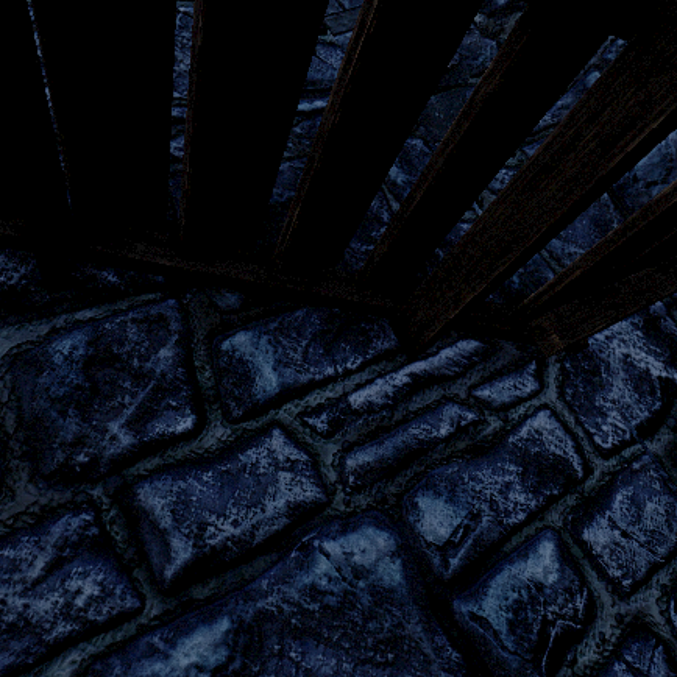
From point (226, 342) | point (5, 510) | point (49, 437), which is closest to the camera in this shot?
point (5, 510)

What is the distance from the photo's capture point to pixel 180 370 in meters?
1.94

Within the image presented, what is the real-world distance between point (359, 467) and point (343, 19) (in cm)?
298

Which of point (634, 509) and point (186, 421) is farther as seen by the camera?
point (634, 509)

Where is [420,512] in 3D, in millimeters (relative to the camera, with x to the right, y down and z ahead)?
(316, 654, 2001)

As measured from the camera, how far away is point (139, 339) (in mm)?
1939

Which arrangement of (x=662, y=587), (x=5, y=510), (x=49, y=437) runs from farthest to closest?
(x=662, y=587)
(x=49, y=437)
(x=5, y=510)

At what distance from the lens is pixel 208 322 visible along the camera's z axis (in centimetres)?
205

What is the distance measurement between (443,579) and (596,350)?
4.86ft

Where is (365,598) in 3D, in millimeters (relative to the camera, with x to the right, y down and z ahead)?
(94, 875, 1816)

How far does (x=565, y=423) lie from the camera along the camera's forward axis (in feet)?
7.86

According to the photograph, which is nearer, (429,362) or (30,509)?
(30,509)

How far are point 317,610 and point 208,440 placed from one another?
672mm

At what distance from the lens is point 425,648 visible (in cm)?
181

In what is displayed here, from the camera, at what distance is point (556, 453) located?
2.31m

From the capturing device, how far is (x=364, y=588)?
1826mm

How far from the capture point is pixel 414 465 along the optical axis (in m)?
2.07

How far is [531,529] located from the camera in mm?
2113

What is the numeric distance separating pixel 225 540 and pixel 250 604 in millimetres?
207

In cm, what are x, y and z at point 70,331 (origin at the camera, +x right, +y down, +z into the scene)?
(-100, -4, 187)

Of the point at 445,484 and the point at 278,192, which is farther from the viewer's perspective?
the point at 278,192

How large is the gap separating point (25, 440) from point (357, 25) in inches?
64.0

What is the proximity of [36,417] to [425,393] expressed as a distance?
1484 mm
